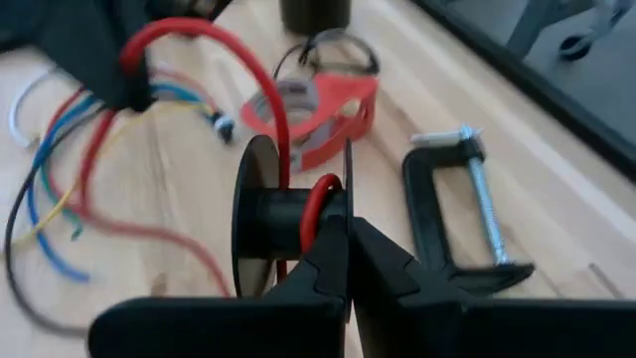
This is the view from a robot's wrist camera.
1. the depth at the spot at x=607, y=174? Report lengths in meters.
approximately 0.313 m
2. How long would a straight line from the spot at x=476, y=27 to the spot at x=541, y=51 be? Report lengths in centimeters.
approximately 146.0 cm
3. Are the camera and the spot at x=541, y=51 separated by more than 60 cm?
yes
